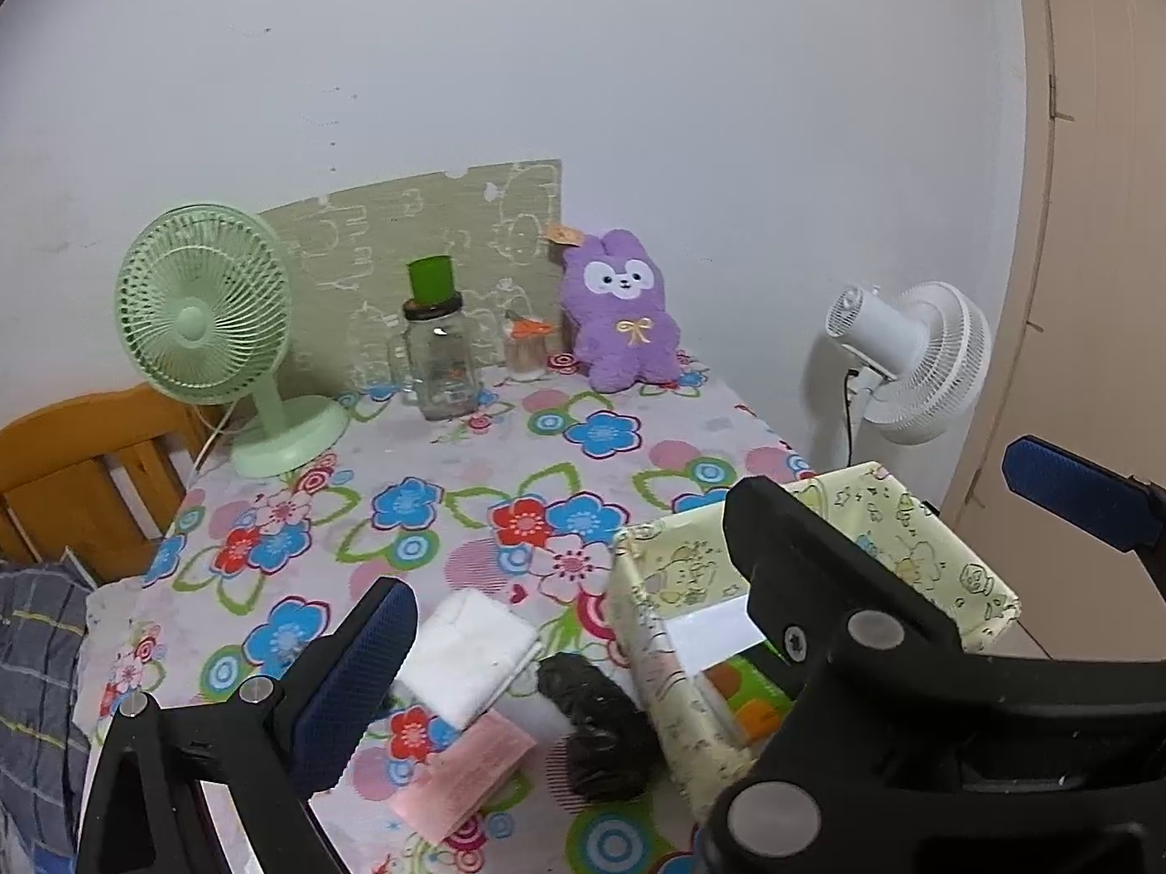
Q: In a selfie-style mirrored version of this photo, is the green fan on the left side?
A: no
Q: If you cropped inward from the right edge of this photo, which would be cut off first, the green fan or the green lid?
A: the green lid
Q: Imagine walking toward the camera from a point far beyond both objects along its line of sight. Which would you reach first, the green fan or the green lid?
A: the green lid
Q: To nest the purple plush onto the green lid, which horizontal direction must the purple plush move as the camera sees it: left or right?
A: left
